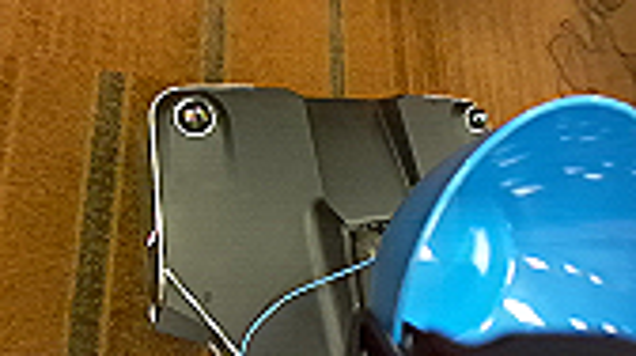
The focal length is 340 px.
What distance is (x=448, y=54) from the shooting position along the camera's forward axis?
3.861ft

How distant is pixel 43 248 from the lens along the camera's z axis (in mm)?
606

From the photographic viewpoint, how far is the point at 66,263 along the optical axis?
615mm

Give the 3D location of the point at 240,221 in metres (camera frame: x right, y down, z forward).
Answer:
(-0.102, 0.057, 0.451)

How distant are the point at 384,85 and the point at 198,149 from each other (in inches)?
28.11

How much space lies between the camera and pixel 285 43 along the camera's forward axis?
0.902 metres

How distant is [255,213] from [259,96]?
183 millimetres

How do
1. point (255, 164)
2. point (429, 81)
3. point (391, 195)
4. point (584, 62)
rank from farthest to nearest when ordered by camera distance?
point (584, 62) → point (429, 81) → point (391, 195) → point (255, 164)

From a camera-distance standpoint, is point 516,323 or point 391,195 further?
point 391,195

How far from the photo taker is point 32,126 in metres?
0.633

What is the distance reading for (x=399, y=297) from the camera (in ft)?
0.541

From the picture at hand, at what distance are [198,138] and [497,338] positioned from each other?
0.428 m

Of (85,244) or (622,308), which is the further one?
(85,244)

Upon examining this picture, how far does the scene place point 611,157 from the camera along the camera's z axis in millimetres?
160

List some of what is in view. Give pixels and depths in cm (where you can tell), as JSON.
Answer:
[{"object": "blue bowl", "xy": [531, 236], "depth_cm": 19.0}, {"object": "thin blue cable", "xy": [300, 289]}, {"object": "wide dark grey plate", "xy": [255, 217], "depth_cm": 45.9}]

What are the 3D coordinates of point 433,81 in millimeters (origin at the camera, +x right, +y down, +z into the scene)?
(377, -316, 1122)

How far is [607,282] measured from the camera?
6.91 inches

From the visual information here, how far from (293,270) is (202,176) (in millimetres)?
172
